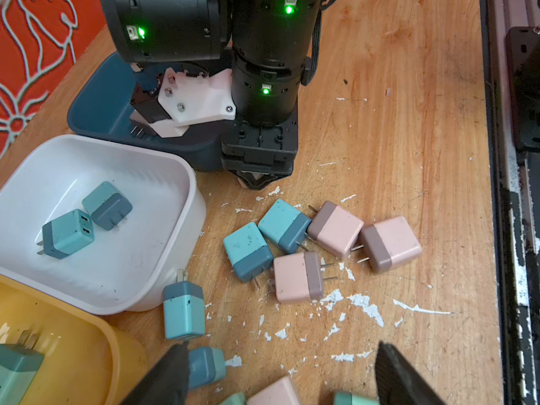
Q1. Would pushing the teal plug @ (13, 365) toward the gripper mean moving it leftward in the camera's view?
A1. no

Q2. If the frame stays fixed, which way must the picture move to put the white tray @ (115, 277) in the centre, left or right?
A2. right

